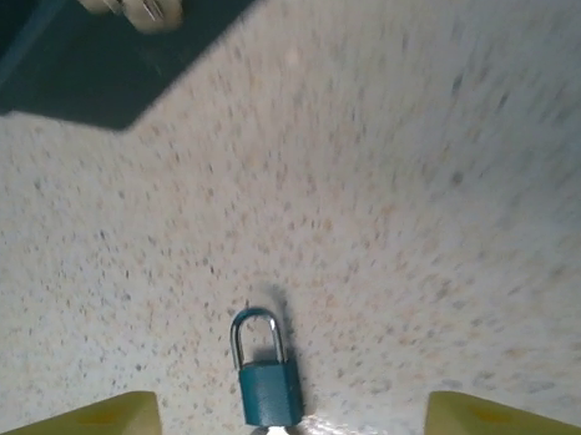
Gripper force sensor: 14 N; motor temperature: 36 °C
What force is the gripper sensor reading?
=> 14 N
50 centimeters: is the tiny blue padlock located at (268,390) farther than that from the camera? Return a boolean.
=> False
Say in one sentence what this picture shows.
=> The picture shows a blue padlock on a speckled surface, with gripper fingers at the bottom edge and part of a dark object at the top left.
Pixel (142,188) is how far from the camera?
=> Around 24.8 centimeters
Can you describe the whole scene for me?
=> A small blue padlock with a silvery shackle lies on a pale, speckled surface, between two yellowish-green gripper fingers at the bottom edge. Part of a dark object with pale, tan-coloured pieces on it shows in the top left corner. The rest of the surface looks clear.
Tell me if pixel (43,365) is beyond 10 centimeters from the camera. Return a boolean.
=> True
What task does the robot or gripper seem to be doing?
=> It seems to be reaching for a small padlock, perhaps to pick it up.
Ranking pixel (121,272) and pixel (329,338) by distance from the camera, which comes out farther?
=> Pixel (121,272)
